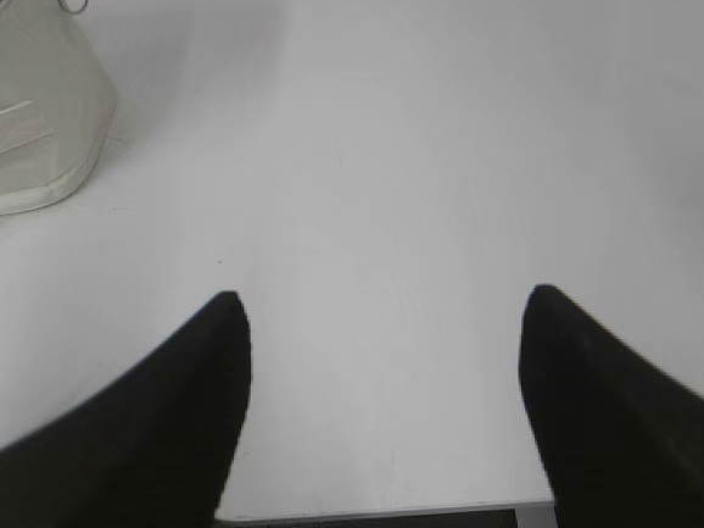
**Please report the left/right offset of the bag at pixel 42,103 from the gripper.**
22.3 centimeters left.

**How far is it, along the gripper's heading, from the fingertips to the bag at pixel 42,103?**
30.1 centimeters.

